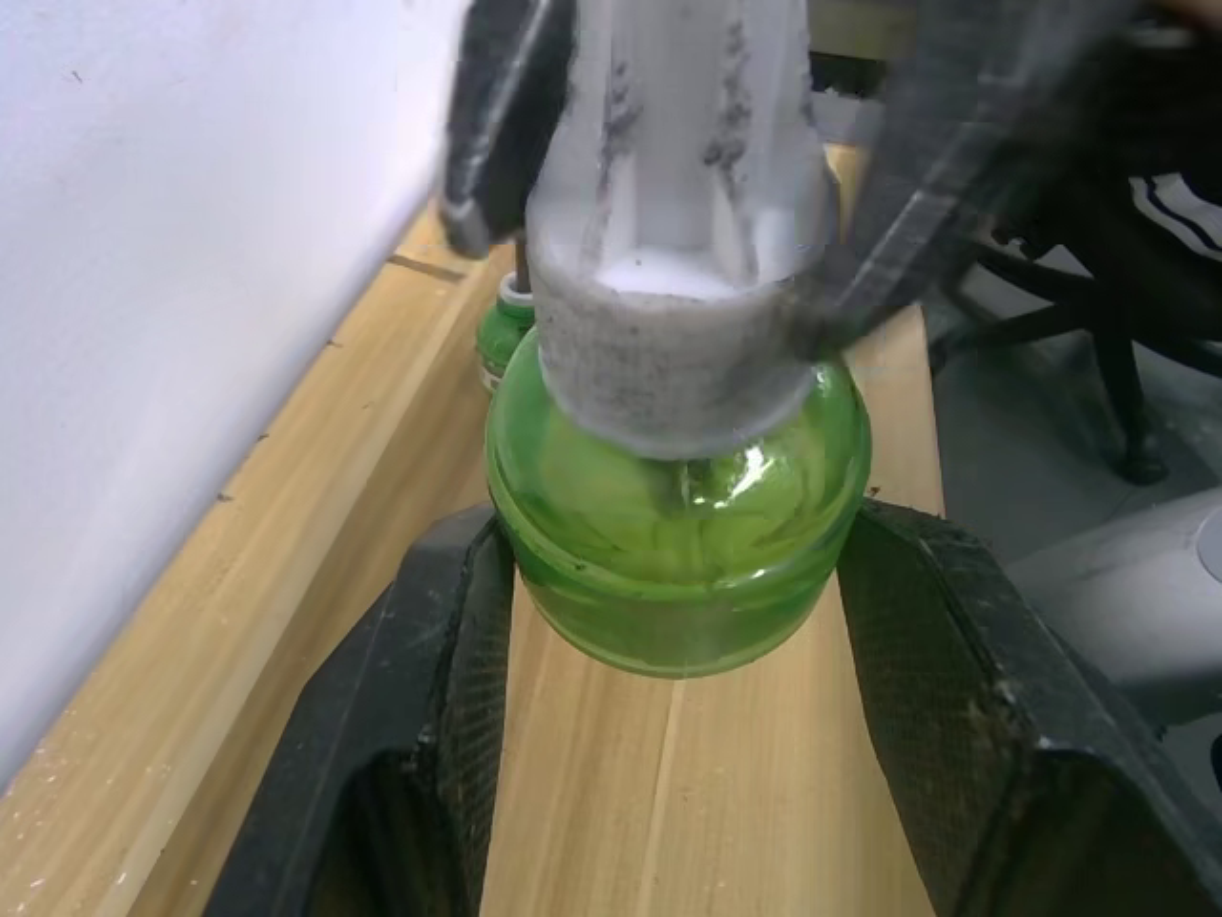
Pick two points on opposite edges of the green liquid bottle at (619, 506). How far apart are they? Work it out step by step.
Real size: about 3.9 cm
Edge pixels: (488, 493), (847, 531)
Size in pixels = sqrt((847 - 488)^2 + (531 - 493)^2) = 361 px
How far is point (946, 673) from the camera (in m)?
0.065
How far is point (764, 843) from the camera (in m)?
0.217
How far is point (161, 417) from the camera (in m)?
0.275
